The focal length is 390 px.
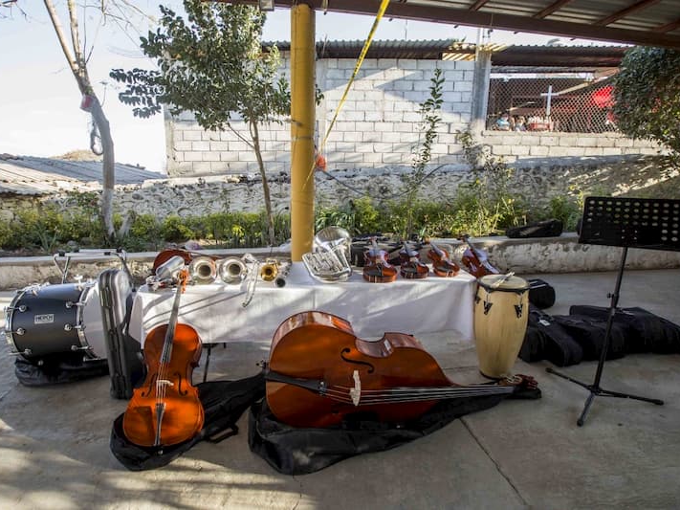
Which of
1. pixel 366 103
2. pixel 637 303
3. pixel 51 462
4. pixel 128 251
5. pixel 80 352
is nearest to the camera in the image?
pixel 51 462

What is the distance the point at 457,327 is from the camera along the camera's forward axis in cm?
266

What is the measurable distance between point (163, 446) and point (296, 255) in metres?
2.30

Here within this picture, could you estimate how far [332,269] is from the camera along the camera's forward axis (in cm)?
244

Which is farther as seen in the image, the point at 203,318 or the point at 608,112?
the point at 608,112

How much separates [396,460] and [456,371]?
1.05m

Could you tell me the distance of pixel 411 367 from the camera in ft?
6.95

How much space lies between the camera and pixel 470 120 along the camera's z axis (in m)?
7.14

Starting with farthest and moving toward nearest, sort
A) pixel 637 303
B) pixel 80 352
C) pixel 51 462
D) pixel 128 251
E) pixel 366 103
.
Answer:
pixel 366 103 > pixel 128 251 > pixel 637 303 > pixel 80 352 > pixel 51 462

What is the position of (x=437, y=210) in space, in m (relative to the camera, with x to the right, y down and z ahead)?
(1.45, -0.67, 5.85)

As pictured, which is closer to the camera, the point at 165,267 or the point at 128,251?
the point at 165,267

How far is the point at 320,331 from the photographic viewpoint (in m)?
1.98

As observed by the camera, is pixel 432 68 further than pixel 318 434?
Yes

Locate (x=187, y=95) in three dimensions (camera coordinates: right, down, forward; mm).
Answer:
(-1599, -1678, 4003)

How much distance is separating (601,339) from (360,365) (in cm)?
208

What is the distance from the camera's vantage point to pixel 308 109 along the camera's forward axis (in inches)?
139

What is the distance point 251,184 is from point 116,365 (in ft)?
14.8

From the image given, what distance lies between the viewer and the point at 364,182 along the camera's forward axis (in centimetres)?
664

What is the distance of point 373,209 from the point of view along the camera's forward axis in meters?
5.75

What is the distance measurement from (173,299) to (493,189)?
5.82 m

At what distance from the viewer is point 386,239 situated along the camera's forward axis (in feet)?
11.3

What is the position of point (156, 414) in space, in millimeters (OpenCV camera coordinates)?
(-873, 758, 1805)

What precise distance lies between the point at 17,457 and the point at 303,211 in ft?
8.72
